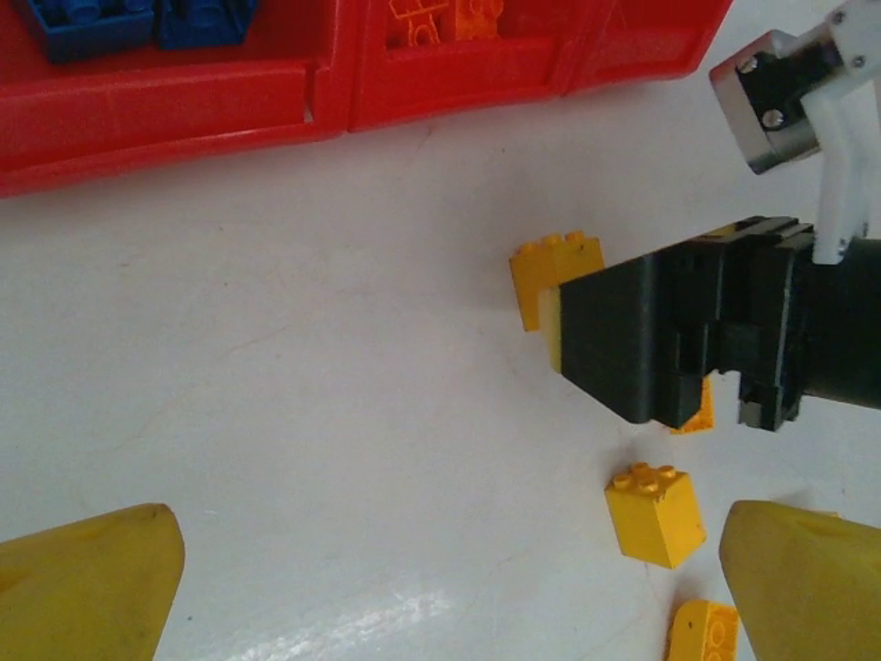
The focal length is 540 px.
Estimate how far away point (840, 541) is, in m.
0.073
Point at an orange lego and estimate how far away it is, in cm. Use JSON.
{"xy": [470, 19], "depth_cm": 24.6}
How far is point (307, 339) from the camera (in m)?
0.213
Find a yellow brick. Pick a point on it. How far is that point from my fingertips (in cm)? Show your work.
Where the fingertips would meet: pixel (450, 531), depth ≈ 9.4 cm
Yellow brick: pixel (653, 501), depth ≈ 26.4 cm
Ahead = object depth - fingertip depth = 26.4 - 9.4 = 17.0 cm
Right of the fingertips ≈ 10.3 cm
Down from the fingertips ≈ 5.0 cm
Total distance = √(ahead² + right² + down²) = √(17.0² + 10.3² + 5.0²) = 20.5 cm
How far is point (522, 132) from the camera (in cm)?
28.5
